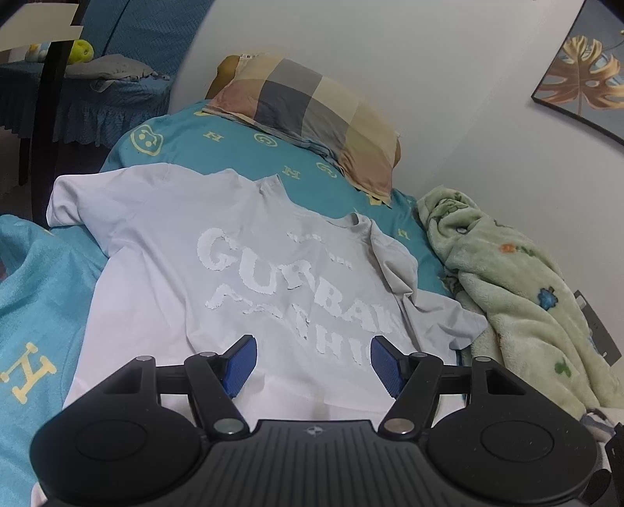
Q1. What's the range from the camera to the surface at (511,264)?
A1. Its depth is about 0.524 m.

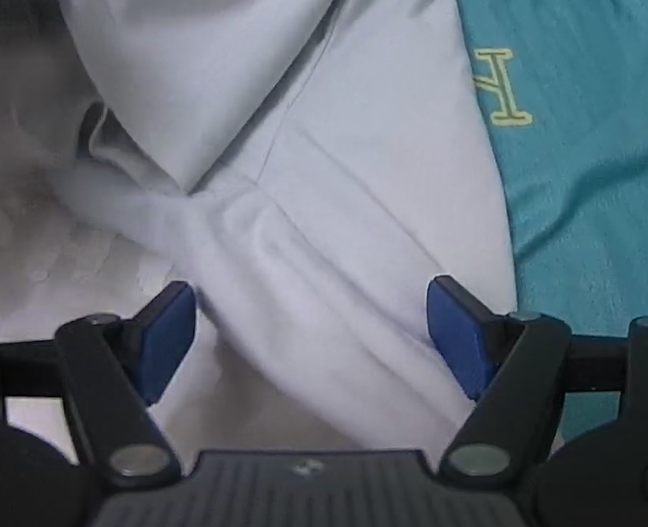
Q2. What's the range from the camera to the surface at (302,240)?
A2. Its depth is about 0.185 m.

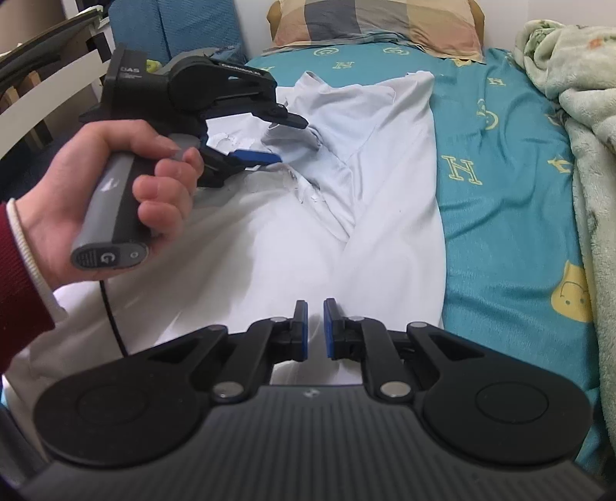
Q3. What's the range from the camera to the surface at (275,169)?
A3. Its depth is about 0.295 m.

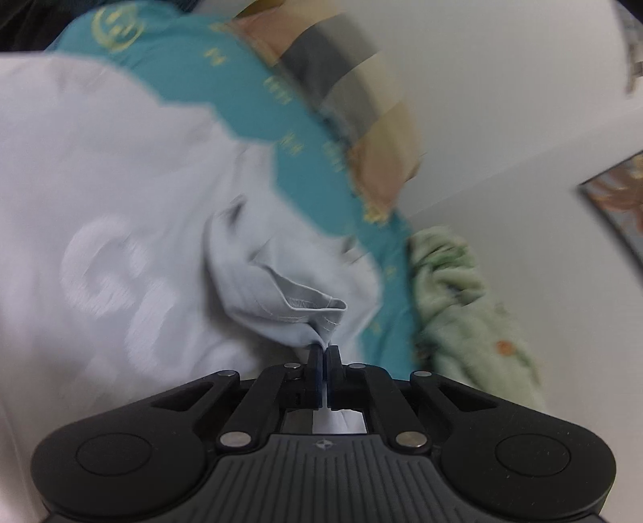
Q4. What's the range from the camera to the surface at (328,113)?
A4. Its depth is about 0.702 m.

